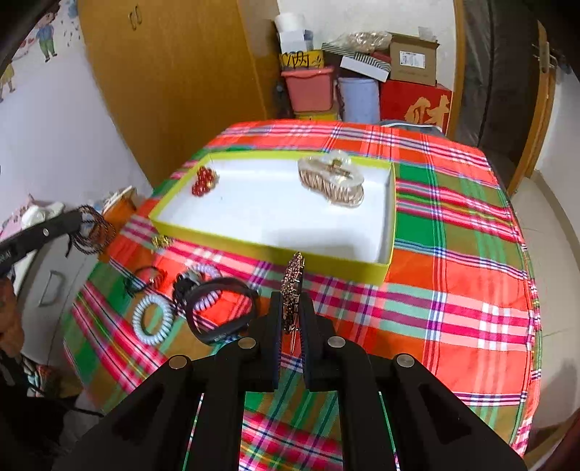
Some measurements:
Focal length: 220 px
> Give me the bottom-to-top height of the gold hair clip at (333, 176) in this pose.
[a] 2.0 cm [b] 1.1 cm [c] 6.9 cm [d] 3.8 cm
[d]
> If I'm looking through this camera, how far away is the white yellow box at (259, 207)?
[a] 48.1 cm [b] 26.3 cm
[b]
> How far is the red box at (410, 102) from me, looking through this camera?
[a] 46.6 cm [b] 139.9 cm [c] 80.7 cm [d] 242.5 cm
[c]
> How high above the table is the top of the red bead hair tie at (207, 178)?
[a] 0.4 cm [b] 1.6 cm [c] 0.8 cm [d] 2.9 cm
[d]
